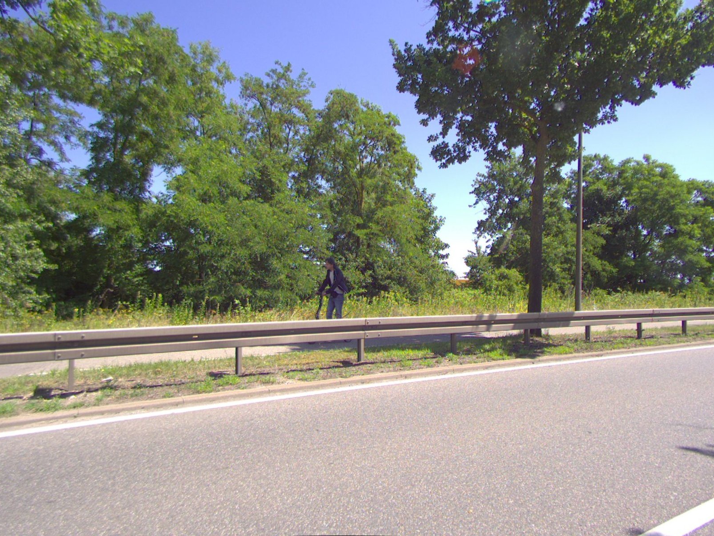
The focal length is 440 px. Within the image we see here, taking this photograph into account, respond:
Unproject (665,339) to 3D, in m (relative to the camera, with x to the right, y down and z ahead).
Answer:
(7.01, 1.57, 10.19)

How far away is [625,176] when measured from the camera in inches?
1425

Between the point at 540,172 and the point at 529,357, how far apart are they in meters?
6.22

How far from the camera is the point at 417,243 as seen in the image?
29.3 meters

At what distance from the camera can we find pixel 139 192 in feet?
57.3

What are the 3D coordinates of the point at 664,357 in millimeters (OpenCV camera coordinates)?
(5693, 1592, 8310)

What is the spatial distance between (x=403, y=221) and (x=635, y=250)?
21620 millimetres

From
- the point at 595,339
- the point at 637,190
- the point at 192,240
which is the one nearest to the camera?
the point at 595,339

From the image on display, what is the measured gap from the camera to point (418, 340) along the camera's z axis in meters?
9.26

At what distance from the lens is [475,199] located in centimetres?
3205

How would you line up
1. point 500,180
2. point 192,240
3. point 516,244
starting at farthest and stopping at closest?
point 500,180, point 516,244, point 192,240

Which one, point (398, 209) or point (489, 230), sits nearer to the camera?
point (398, 209)

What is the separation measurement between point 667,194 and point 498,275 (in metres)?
16.4

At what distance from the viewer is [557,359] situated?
314 inches

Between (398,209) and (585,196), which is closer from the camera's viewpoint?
(398,209)

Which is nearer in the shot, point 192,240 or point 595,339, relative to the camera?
point 595,339

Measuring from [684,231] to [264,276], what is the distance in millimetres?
29766

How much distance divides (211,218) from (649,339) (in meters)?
13.3

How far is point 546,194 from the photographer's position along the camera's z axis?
29.3 metres

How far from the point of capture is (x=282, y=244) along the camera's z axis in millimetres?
16351

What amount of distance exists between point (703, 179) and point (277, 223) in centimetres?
3376

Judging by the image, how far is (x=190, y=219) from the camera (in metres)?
15.2

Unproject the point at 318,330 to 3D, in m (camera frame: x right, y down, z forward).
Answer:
(-0.56, 0.87, 6.29)
